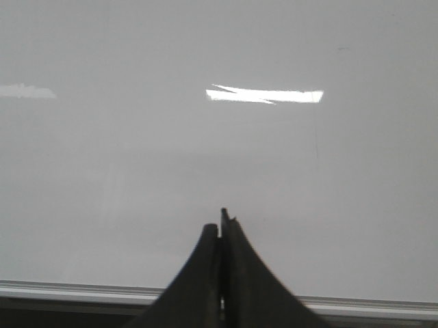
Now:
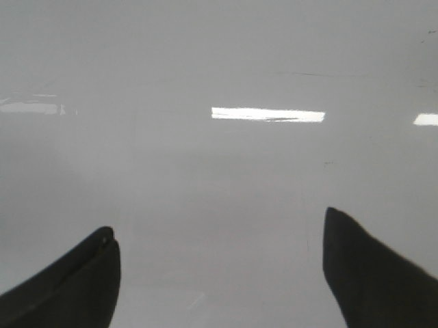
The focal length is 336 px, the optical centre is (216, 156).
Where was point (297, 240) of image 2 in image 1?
[305, 144]
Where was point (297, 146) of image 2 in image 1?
[305, 29]
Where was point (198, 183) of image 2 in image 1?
[186, 79]
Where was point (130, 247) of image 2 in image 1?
[107, 160]
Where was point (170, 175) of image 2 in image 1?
[152, 71]
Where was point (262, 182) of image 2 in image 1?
[263, 76]
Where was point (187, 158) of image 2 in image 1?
[173, 48]
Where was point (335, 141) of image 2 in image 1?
[351, 21]
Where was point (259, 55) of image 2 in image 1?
out of view
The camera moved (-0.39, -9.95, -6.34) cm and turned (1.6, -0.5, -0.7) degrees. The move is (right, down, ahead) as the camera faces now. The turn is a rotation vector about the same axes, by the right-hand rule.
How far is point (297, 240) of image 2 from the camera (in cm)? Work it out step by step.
In image 1: (305, 144)
Lens distortion: small
Without the rotation = (305, 144) rotated by (-1.6, 0.5, 0.7) degrees = (308, 154)
Disparity in y = 154 - 240 = -86 px
Pixels from centre = 154 - 156 = -2 px
Depth = (focal length * move down - pixels from centre * move ahead) / disparity = (336 * (-9.95) - (-2) * (-6.34)) / (-86) = (-3343.2 - 12.68) / (-86) = -3355.88 / (-86) = 39.0 cm
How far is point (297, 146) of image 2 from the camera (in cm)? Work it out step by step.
In image 1: (305, 29)
Lens distortion: small
Without the rotation = (305, 29) rotated by (-1.6, 0.5, 0.7) degrees = (309, 40)
Disparity in y = 40 - 146 = -106 px
Pixels from centre = 40 - 156 = -116 px
Depth = (focal length * move down - pixels from centre * move ahead) / disparity = (336 * (-9.95) - (-116) * (-6.34)) / (-106) = (-3343.2 - 735.44) / (-106) = -4078.64 / (-106) = 38.5 cm
